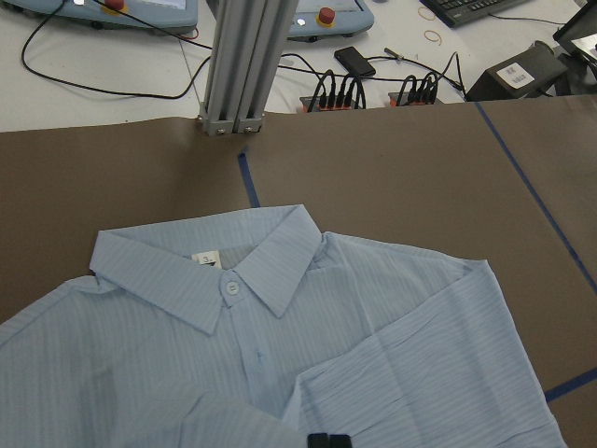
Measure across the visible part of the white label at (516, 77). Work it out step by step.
Physical size: about 4.8 cm
Endpoints: (506, 67), (524, 85)
Size in the image = sqrt((524 - 506)^2 + (85 - 67)^2) = 25 px
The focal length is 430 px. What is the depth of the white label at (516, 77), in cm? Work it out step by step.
Distance = focal length * physical size / size in the image = 430 * 4.8 / 25 = 82.6 cm
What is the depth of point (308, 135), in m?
0.535
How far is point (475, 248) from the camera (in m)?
0.521
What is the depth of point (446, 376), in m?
0.424
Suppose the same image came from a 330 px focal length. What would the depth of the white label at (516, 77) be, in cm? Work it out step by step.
Distance = focal length * physical size / size in the image = 330 * 4.8 / 25 = 63.4 cm
